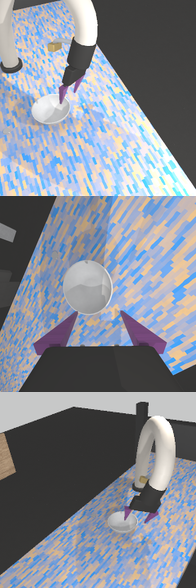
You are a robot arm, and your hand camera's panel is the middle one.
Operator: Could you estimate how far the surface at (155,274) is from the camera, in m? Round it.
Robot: Its depth is about 0.18m.
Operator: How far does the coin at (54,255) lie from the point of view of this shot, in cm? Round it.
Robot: I'd estimate 26cm.
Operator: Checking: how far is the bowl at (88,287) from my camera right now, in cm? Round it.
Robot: 23cm or so.
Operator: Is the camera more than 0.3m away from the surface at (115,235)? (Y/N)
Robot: N
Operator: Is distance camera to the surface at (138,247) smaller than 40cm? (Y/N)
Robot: Y
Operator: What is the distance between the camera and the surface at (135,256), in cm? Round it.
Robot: Its depth is about 19cm.
